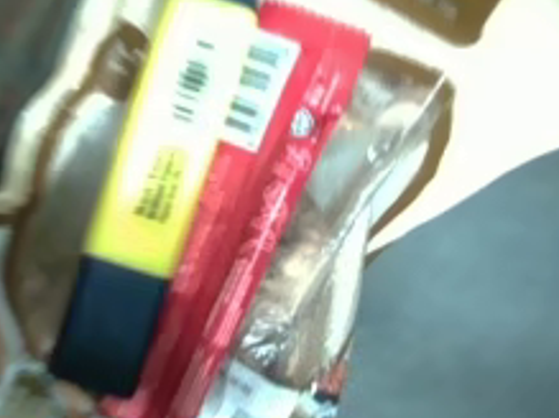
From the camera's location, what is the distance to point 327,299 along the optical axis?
0.232 m

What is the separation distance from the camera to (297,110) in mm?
224

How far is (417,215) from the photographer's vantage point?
251mm

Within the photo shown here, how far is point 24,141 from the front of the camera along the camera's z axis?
0.783ft

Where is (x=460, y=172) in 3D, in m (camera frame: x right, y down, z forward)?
(0.051, -0.011, 0.244)

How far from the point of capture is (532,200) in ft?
0.856

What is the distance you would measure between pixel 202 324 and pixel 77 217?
0.153 feet

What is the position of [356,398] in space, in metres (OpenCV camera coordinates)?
(0.023, 0.058, 0.263)

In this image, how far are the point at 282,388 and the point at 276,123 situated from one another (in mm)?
72

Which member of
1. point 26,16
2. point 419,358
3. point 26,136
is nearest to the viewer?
point 26,16

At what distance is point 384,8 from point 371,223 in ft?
0.197

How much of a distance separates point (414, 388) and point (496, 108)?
0.293ft

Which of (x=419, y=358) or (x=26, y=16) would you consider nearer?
(x=26, y=16)

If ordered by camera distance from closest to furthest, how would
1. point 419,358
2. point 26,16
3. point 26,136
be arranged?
point 26,16 < point 26,136 < point 419,358

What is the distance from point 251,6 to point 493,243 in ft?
0.343

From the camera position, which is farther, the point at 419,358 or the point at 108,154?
the point at 419,358

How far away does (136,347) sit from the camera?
21.4cm

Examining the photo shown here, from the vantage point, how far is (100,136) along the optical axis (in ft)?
0.766

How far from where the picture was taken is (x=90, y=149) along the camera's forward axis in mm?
234

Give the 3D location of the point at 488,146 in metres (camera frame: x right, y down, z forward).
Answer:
(0.059, -0.018, 0.242)

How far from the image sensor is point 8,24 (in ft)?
0.688
